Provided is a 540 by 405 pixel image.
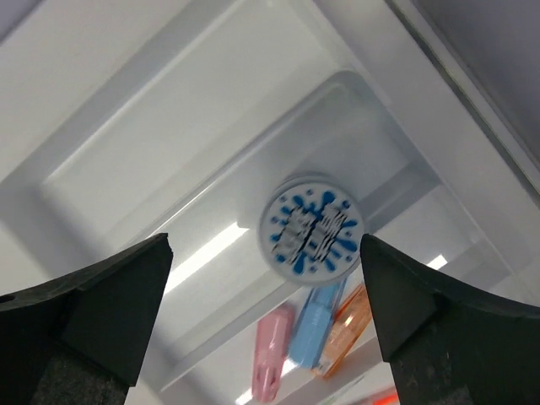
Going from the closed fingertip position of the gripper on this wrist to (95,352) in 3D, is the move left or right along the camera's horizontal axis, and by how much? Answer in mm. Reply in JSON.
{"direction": "left", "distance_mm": 44}

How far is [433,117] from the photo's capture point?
248 mm

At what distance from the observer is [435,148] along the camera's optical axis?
0.815ft

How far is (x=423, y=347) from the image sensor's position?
86 mm

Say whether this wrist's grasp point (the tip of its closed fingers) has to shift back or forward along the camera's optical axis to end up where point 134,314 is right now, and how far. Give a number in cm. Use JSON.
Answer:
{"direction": "back", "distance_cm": 3.6}

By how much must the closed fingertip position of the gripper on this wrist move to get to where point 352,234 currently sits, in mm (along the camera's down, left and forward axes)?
(1, -50, 46)

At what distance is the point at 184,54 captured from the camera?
26.0 centimetres

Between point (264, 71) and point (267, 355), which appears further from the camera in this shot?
point (267, 355)

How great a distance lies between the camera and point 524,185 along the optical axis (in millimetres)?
255

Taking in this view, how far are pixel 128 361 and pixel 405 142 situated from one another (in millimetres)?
222

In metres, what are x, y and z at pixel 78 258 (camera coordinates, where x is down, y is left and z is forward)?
(0.050, 0.171, 0.281)

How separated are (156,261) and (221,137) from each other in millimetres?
153

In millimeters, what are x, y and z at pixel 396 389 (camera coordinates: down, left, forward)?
(61, -38, 105)

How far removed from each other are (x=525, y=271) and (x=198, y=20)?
31.6cm

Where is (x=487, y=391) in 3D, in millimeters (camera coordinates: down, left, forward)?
(38, -42, 65)

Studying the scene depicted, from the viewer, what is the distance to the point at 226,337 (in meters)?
0.281

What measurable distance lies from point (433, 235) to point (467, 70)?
0.129 m

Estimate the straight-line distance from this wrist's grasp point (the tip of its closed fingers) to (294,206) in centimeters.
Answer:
5.2

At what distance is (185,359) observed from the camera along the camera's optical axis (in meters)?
0.285

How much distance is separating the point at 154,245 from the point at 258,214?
0.466ft

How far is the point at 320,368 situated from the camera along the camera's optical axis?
0.272m

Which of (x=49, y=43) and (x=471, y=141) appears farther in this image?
(x=49, y=43)

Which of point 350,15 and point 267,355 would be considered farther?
point 267,355

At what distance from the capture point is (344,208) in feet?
0.638

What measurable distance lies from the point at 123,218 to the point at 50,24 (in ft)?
0.560
